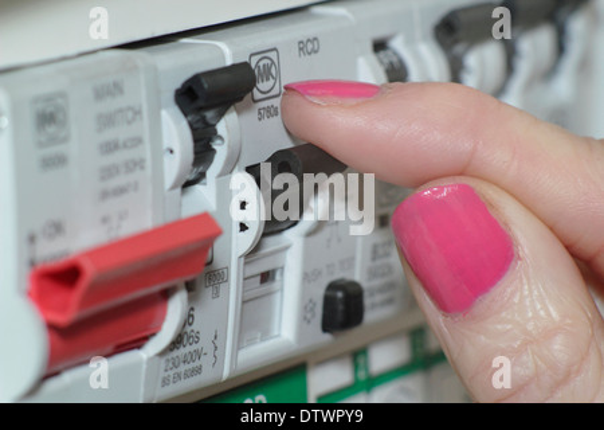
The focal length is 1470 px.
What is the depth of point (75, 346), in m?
0.205
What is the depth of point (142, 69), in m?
0.206
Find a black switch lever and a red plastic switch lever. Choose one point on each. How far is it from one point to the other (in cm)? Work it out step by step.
Black switch lever: at (211, 108), depth ~ 21.4 cm
Red plastic switch lever: at (117, 288), depth ~ 20.1 cm
Difference in the image plane ~ 2.8 cm
Depth difference = 21.4 - 20.1 = 1.3 cm
Straight-line distance = sqrt(difference in the image plane**2 + depth difference**2) = sqrt(2.8**2 + 1.3**2) = 3.1 cm
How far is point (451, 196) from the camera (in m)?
0.229
